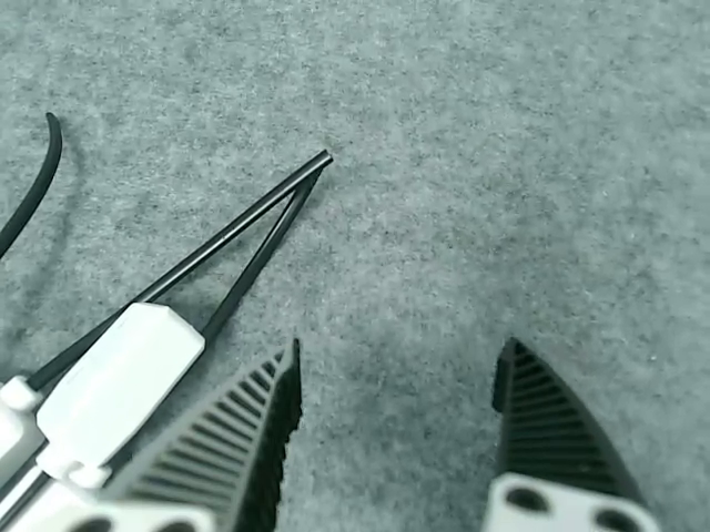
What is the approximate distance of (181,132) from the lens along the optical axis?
185 millimetres

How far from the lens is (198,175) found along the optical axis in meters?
0.181

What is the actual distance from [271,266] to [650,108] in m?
0.165

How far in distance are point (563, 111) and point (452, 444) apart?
0.437 ft

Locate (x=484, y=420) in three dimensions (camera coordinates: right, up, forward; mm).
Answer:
(45, -51, 164)

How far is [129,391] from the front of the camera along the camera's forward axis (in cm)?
13.4

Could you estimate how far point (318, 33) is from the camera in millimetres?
196

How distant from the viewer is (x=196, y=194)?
0.588ft

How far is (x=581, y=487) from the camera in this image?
7.8 cm

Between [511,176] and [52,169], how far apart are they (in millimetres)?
161

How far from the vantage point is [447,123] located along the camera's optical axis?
0.192 metres

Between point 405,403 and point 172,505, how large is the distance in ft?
0.326

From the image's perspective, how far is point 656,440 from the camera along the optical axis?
0.169 metres

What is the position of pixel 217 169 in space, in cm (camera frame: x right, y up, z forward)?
(-4.6, 3.4, 18.2)

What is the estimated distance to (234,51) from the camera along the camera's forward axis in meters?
0.192

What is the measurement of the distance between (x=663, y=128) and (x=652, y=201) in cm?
3.5

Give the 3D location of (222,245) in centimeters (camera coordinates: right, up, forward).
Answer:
(-4.0, 0.6, 16.5)

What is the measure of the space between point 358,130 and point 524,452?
0.134 meters
